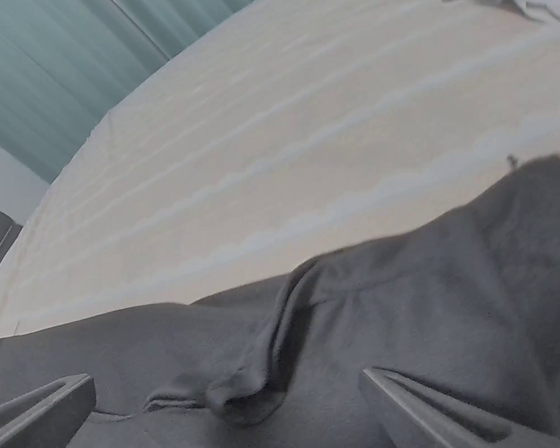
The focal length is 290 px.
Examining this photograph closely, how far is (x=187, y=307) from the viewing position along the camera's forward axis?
0.546 feet

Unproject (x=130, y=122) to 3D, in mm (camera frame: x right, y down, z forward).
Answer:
(-387, -277, 678)

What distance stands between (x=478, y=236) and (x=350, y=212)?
0.068m

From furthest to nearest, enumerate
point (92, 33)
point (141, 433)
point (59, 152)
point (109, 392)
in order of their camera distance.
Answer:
point (59, 152), point (92, 33), point (109, 392), point (141, 433)

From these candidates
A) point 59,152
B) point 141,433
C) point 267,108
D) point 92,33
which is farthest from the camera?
point 59,152

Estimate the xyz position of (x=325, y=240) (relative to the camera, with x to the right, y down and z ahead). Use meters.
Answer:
(0.025, 0.009, 0.157)

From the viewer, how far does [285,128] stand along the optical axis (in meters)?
0.244

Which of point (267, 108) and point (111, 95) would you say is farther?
point (111, 95)

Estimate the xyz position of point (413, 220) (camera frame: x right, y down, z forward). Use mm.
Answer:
(65, -2, 138)

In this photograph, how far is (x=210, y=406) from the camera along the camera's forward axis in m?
0.112

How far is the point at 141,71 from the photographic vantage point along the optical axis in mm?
1372

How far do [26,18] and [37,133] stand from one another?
2.799 feet

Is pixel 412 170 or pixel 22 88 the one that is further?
pixel 22 88

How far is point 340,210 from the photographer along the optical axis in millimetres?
164

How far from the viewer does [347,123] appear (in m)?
0.206

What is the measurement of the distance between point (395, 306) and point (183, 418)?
11.1cm

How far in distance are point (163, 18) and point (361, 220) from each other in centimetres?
155.7

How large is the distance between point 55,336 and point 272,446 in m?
0.259

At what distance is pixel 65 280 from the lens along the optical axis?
307 mm

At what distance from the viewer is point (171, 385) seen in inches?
4.97

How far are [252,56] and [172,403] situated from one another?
0.465m

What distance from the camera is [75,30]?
1123mm

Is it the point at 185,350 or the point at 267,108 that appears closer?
the point at 185,350
